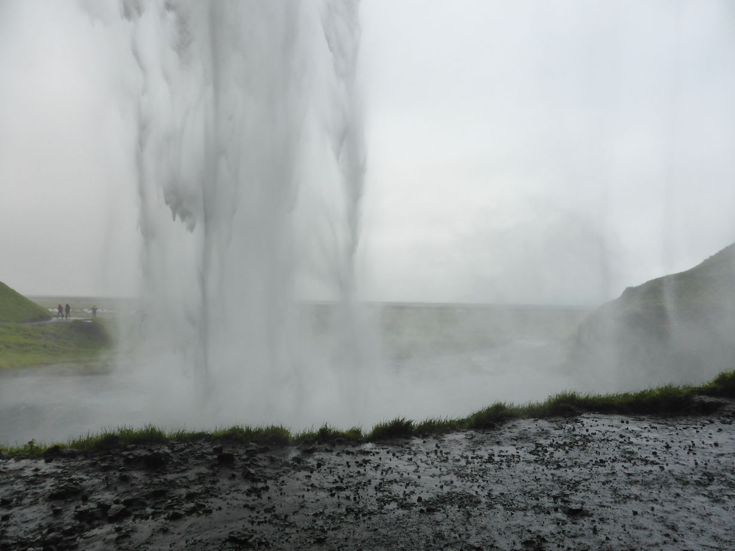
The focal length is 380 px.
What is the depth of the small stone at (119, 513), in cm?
593.8
